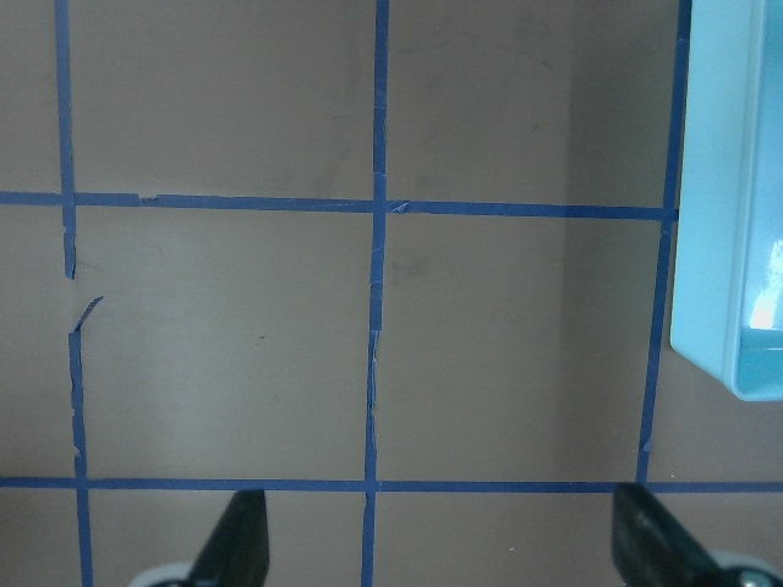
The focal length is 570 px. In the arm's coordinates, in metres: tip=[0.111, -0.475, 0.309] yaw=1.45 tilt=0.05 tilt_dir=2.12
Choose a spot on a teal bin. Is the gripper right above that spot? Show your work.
Teal bin: at (727, 311)
Where the gripper would land: (395, 333)
Offset right in the picture ≈ 0.232 m
Offset up in the picture ≈ 0.020 m
Picture right, in the arm's axes = (cos(yaw), sin(yaw)) = (cos(1.45), sin(1.45)) = (0.121, 0.993)
Picture up, in the arm's axes = (-sin(yaw), cos(yaw)) = (-0.993, 0.121)
Move = offset right · picture right + offset up · picture up = 0.232 · (0.121, 0.993) + 0.020 · (-0.993, 0.121) = (0.008, 0.233) m
New position = tip + move = (0.111, -0.475) + (0.008, 0.233) = (0.119, -0.242) m
Length of the move = √(0.008² + 0.233²) = 0.233 m
Lined up (within 0.02 m)? 0.233 ≥ 0.02, so no
